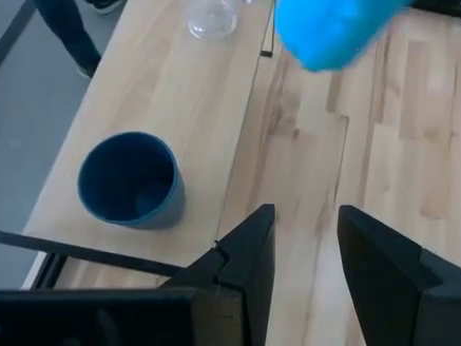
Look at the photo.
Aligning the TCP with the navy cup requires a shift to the left.
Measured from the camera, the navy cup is 34.1 centimeters away.
